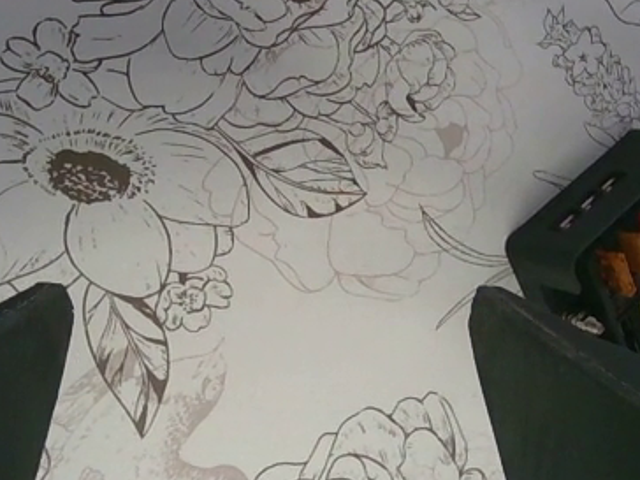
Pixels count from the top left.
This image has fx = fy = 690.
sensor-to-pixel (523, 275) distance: 275 mm
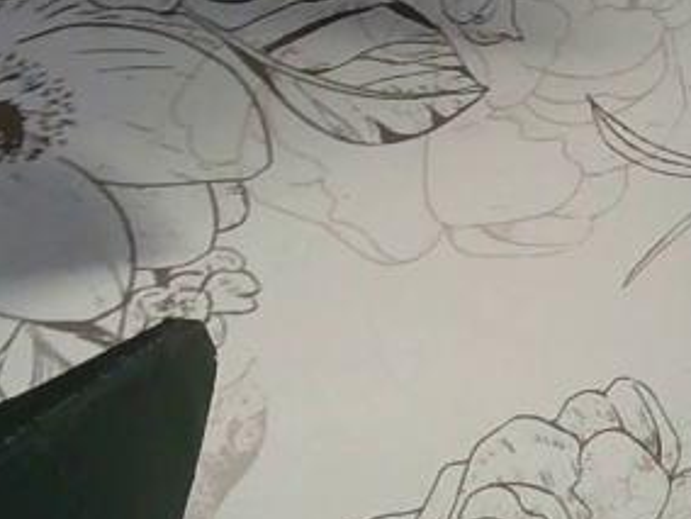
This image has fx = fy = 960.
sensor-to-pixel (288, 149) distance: 174 mm
